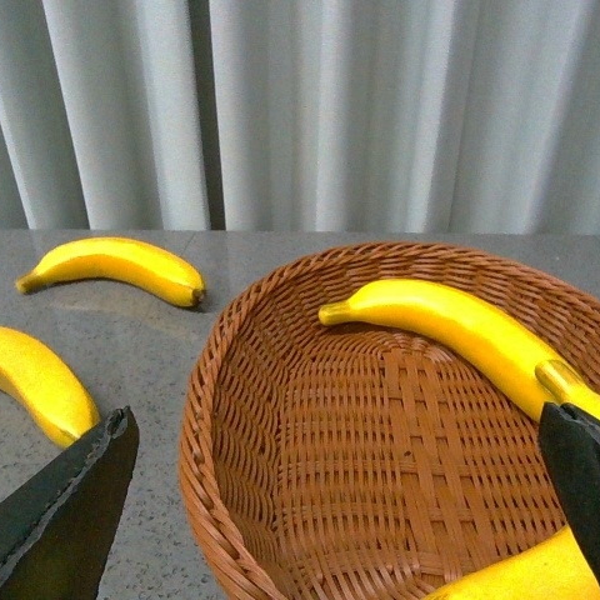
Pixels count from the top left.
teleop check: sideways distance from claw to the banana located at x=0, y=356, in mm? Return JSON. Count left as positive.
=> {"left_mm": 196}
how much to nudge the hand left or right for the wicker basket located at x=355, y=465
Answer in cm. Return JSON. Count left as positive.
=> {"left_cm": -3.2}
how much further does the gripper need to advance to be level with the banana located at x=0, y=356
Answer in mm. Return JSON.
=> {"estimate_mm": 190}
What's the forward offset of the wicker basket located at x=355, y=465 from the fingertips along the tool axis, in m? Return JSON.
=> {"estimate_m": 0.119}
